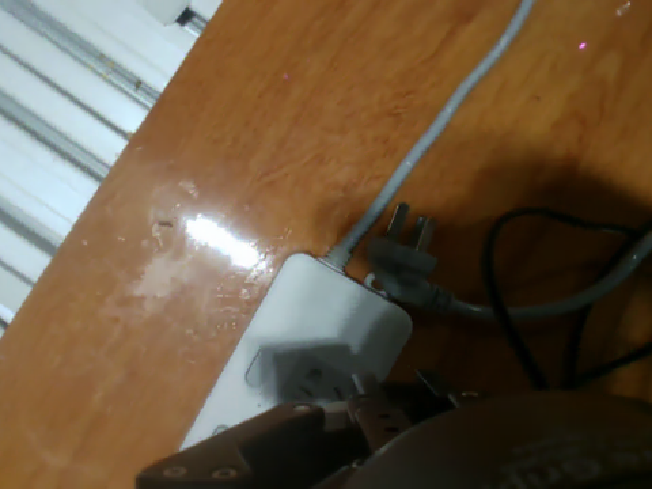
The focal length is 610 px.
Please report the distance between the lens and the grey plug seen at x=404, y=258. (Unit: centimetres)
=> Roughly 29.7 centimetres.
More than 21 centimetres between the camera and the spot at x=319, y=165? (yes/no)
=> yes
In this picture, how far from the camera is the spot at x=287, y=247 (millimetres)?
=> Close to 321 millimetres.
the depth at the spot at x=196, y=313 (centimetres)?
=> That's 31.7 centimetres.
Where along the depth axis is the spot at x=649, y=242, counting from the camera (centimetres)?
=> Around 30.7 centimetres.
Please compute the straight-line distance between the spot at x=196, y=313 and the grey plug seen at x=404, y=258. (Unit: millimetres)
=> 111 millimetres or so.
